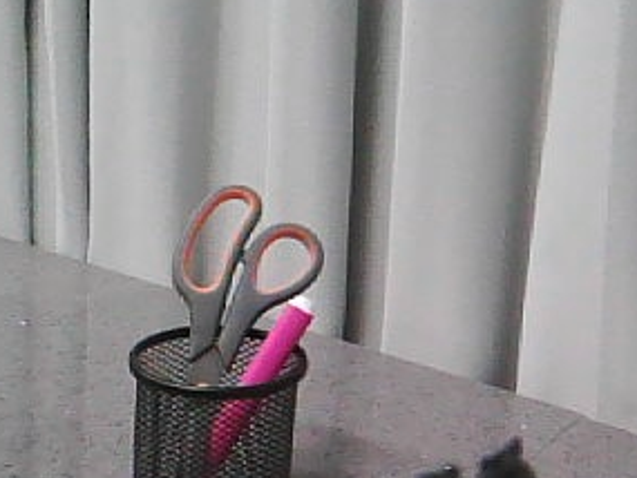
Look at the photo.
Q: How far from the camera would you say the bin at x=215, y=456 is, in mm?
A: 549mm
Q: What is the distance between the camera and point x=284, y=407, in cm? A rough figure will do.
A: 56cm
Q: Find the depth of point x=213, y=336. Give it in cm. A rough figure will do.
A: 60cm
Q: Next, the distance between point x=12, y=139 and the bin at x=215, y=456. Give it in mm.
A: 587mm
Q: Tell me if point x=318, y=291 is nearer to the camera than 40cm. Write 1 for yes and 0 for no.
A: 0
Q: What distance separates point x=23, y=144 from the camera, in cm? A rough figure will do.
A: 106cm
